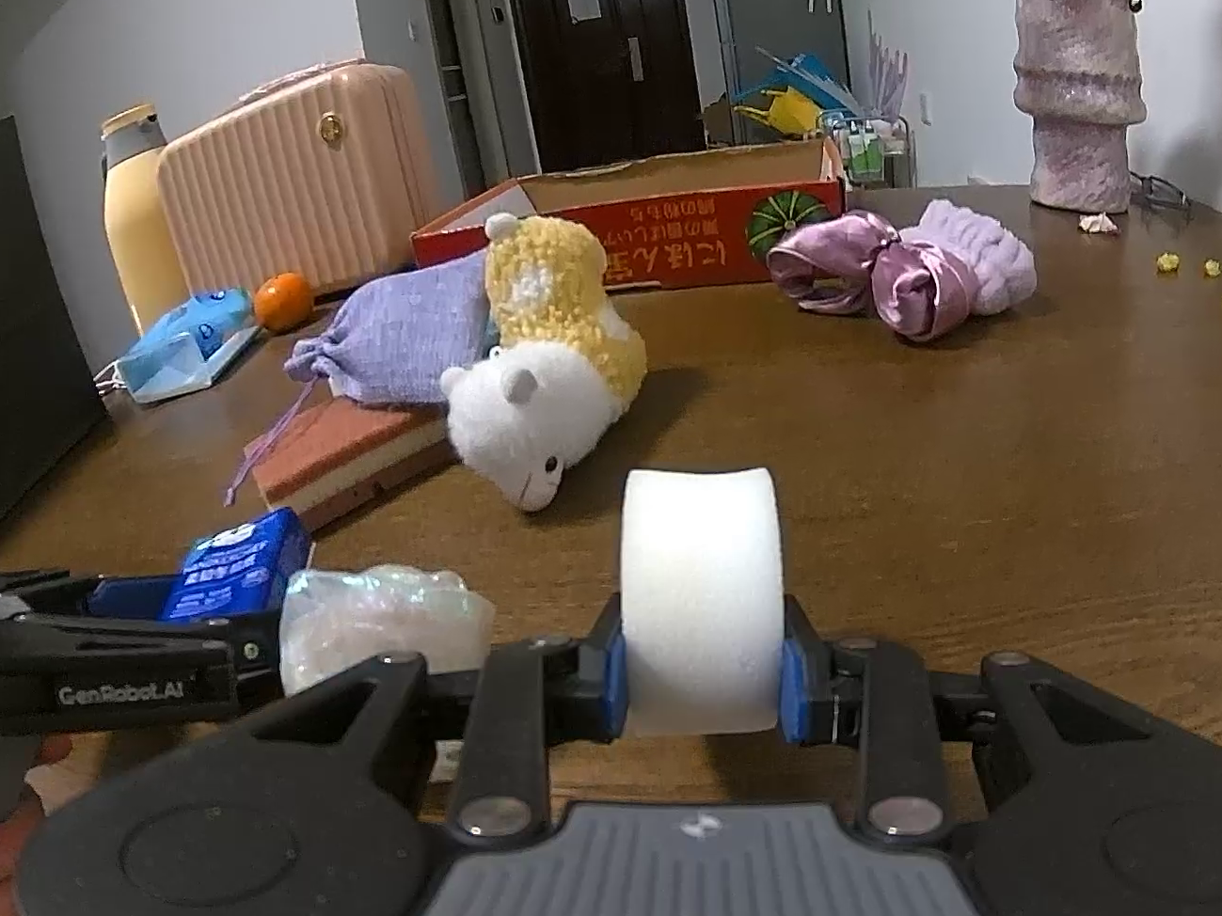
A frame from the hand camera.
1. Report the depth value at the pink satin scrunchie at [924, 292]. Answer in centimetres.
approx. 35.1 centimetres
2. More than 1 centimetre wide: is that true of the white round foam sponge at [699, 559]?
yes
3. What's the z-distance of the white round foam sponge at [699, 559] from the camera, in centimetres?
approx. 11.9 centimetres
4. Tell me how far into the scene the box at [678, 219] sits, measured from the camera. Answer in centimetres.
approx. 46.8 centimetres
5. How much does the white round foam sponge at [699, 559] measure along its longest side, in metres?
approx. 0.049 metres
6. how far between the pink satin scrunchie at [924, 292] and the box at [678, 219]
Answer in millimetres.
approx. 193 millimetres
